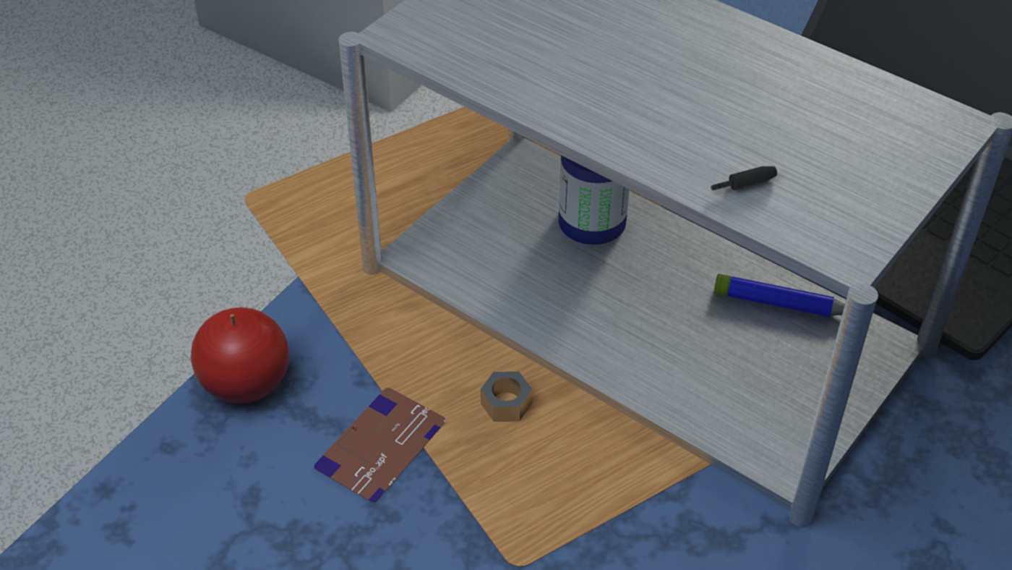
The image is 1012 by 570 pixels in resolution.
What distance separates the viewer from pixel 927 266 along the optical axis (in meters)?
1.082

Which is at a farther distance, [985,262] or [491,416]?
[985,262]

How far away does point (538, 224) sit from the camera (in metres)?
1.116

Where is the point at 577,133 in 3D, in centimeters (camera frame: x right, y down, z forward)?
(4.5, -9.4, 87.0)

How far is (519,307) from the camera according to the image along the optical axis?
41.52 inches

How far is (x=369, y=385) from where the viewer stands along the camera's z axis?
3.330 feet

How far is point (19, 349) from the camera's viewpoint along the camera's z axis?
79.06 inches

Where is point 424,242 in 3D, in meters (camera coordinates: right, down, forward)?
(-0.064, -0.033, 1.101)

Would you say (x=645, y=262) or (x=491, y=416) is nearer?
(x=491, y=416)

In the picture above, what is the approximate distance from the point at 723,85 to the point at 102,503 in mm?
499

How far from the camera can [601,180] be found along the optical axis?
1.051 meters

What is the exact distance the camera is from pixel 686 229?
43.79 inches

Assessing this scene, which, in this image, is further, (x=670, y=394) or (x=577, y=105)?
(x=670, y=394)

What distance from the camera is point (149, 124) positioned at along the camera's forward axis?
234.8 cm

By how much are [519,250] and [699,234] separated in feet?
0.472

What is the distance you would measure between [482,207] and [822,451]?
1.232ft

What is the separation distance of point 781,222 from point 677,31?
190 mm
